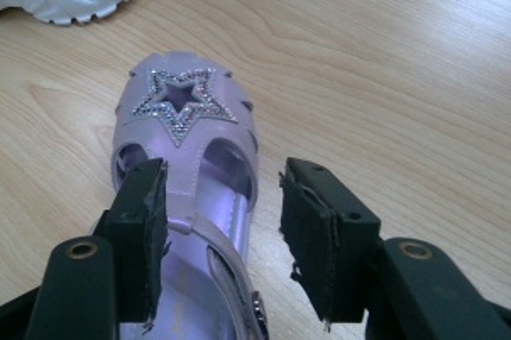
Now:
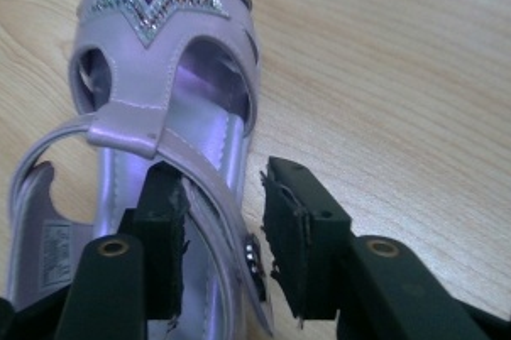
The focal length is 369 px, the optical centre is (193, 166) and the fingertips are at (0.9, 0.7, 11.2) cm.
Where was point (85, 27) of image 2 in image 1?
[127, 127]
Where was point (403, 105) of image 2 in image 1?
[372, 188]
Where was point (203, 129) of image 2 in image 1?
[215, 204]
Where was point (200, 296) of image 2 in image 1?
out of view
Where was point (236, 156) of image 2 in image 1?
[241, 228]
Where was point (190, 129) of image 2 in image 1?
[203, 204]
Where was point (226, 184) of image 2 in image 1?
[235, 248]
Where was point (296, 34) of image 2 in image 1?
[287, 127]
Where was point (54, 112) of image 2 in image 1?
[89, 185]
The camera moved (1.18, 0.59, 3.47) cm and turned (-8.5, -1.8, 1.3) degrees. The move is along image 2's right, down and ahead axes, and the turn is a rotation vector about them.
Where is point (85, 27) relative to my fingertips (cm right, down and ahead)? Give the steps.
In image 1: (127, 127)
Lens distortion: small
Corrected for the turn = (127, 127) rotated by (8.5, 1.8, -1.3) degrees = (136, 72)
Disparity in x = 136 - 85 = 51 px
Pixels from centre = 136 - 193 = -57 px
Depth = (focal length * move right - pixels from centre * move ahead) / disparity = (369 * 1.18 - (-57) * 3.47) / 51 = (435.42 - (-197.79)) / 51 = 633.21 / 51 = 12.4 cm
Right of the camera = (x - centre x) * depth / focal length = (85 - 193) * 12.4 / 369 = -3.6 cm
Down from the camera = (y - centre y) * depth / focal length = (27 - 166) * 12.4 / 369 = -4.7 cm
Offset = (right, down, depth) - fingertips = (-3.6, -4.7, 12.4) - (0.9, 0.7, 11.2) = (-4.5, -5.4, 1.2) cm
Would the fingertips close on that exact spot? no
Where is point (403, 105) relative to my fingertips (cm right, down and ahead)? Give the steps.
In image 1: (372, 188)
Lens distortion: small
Corrected for the turn = (372, 188) rotated by (8.5, 1.8, -1.3) degrees = (387, 129)
Disparity in y = 129 - 105 = 24 px
Pixels from centre = 129 - 166 = -37 px
Depth = (focal length * move down - pixels from centre * move ahead) / disparity = (369 * 0.59 - (-37) * 3.47) / 24 = (217.71 - (-128.39)) / 24 = 346.1 / 24 = 14.4 cm
Right of the camera = (x - centre x) * depth / focal length = (403 - 193) * 14.4 / 369 = 8.2 cm
Down from the camera = (y - centre y) * depth / focal length = (105 - 166) * 14.4 / 369 = -2.4 cm
Offset = (right, down, depth) - fingertips = (8.2, -2.4, 14.4) - (0.9, 0.7, 11.2) = (7.3, -3.1, 3.2) cm
Would the fingertips close on that exact spot? no
